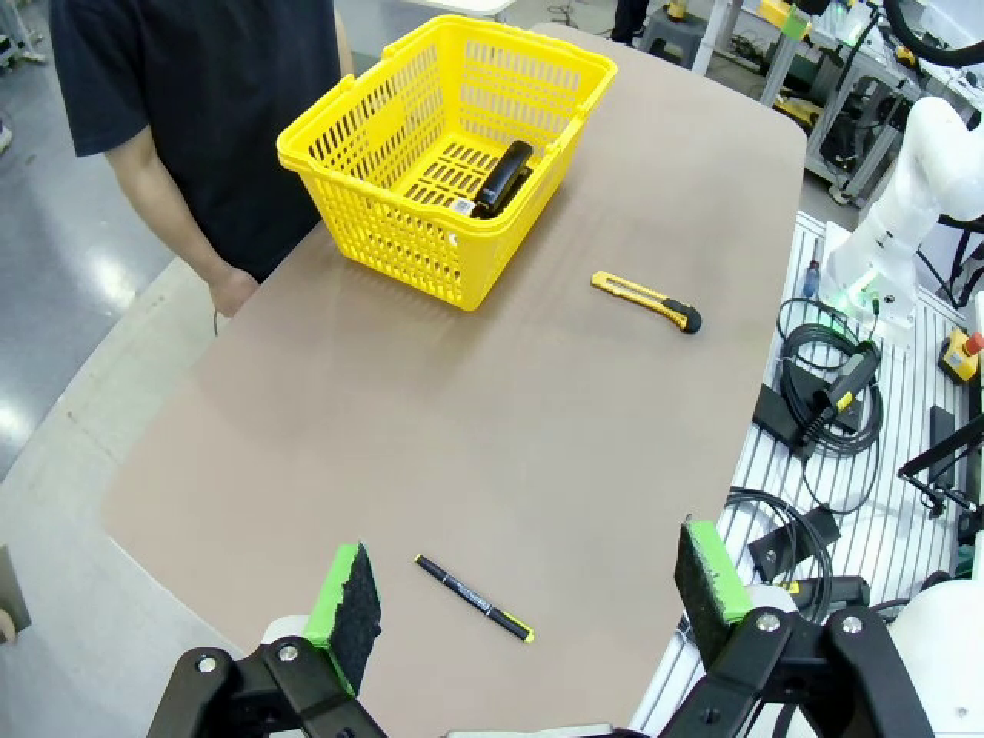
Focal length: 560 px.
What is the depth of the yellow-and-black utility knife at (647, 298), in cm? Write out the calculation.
Real size ≈ 14.4 cm
Edge pixels: (596, 272), (701, 325)
Apparent size = √((701 - 596)² + (325 - 272)²) = 118 px
Distance = focal length × real size / apparent size = 560 × 14.4 / 118 = 68.3 cm
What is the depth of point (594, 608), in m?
0.495
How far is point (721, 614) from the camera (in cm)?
10.0
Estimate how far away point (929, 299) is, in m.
0.913
